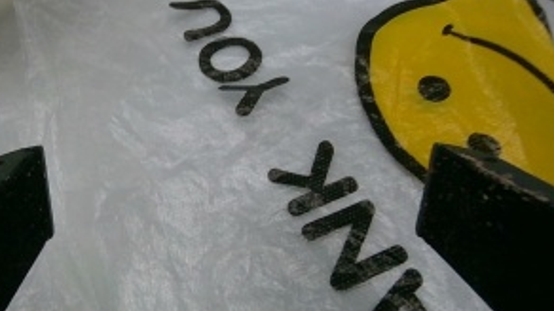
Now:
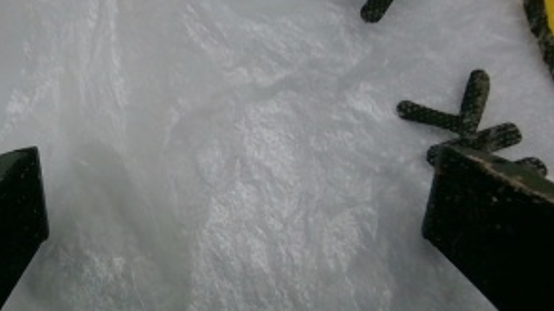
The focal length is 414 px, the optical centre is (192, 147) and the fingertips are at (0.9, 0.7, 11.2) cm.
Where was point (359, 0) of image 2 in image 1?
[235, 101]
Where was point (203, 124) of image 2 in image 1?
[126, 199]
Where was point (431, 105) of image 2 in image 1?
[292, 170]
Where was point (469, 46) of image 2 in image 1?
[318, 124]
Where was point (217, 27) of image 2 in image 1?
[134, 130]
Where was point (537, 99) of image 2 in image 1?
[368, 157]
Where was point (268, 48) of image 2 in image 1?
[171, 141]
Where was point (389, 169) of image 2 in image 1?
[262, 220]
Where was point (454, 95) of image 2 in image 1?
[307, 161]
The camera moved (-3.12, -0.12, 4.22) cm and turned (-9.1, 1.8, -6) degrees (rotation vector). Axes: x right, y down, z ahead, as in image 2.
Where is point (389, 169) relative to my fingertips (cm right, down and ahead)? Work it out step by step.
Same point in image 1: (262, 220)
Lens distortion: small
Corrected for the turn = (262, 220) rotated by (9.1, -1.8, 6) degrees = (243, 160)
Parallax in x = 243 - 389 = -146 px
Pixels from centre = 243 - 192 = 51 px
Depth = (focal length * move right - pixels from centre * move ahead) / parallax = (414 * (-3.12) - 51 * 4.22) / (-146) = (-1291.68 - 215.22) / (-146) = -1506.9 / (-146) = 10.3 cm
Right of the camera = (x - centre x) * depth / focal length = (389 - 192) * 10.3 / 414 = 4.9 cm
Down from the camera = (y - centre y) * depth / focal length = (169 - 147) * 10.3 / 414 = 0.5 cm
Offset = (right, down, depth) - fingertips = (4.9, 0.5, 10.3) - (0.9, 0.7, 11.2) = (4.0, -0.2, -0.9) cm
Between the fingers? maybe
